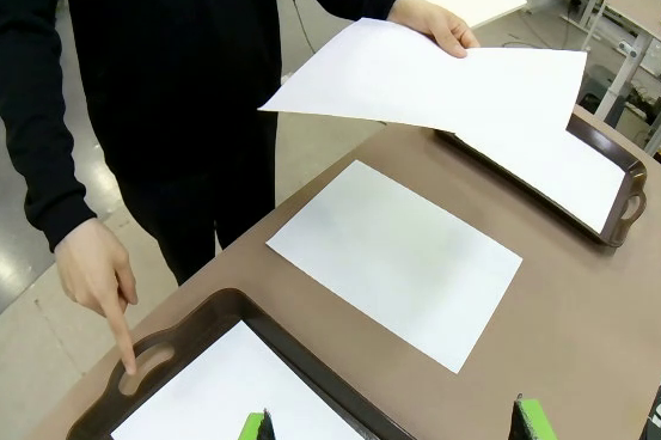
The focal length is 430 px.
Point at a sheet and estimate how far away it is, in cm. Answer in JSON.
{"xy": [379, 72], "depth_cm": 40.6}
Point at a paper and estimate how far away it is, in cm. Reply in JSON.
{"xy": [383, 246], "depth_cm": 58.2}
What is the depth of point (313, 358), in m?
0.47
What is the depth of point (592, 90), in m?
1.82
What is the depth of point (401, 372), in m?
0.50
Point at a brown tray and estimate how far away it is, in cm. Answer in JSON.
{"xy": [629, 205], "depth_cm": 68.6}
